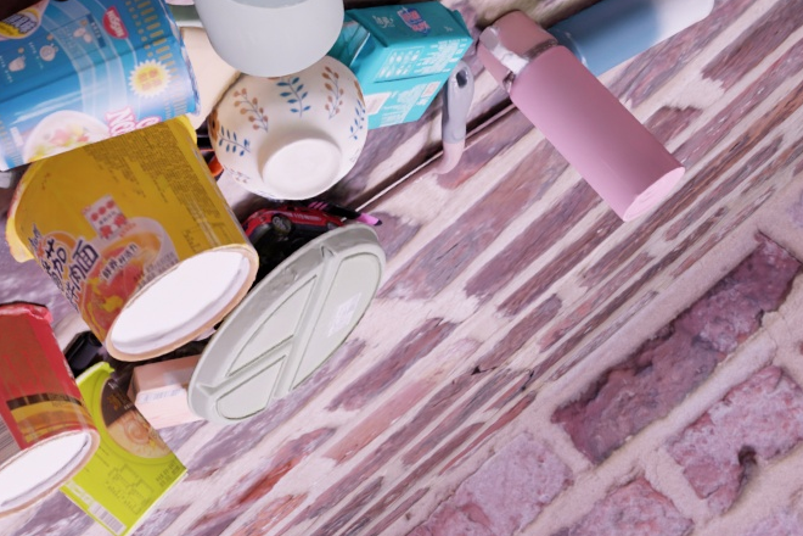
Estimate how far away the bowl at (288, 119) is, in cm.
77.1
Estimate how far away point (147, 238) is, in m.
0.651
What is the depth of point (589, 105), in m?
0.903
